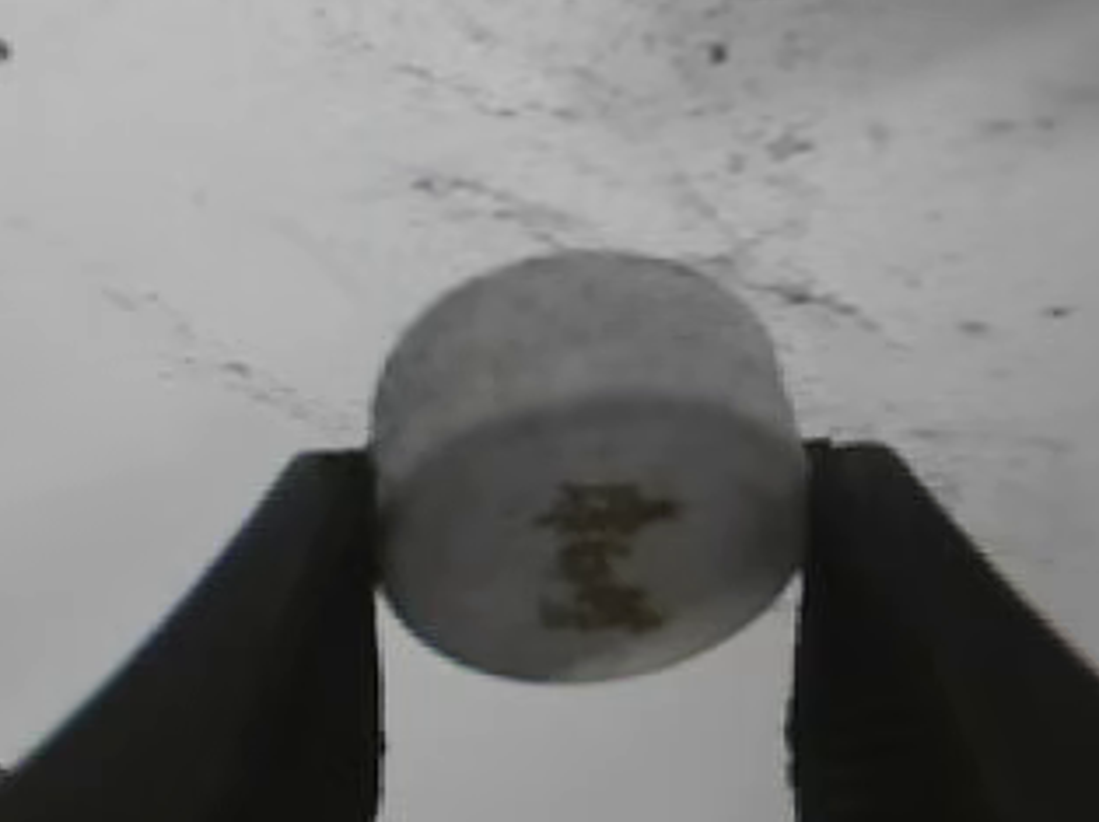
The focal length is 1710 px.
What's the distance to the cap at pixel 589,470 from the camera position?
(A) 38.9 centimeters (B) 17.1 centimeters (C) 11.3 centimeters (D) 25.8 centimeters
C
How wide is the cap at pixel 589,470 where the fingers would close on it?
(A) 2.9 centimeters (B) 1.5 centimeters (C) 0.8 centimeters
A
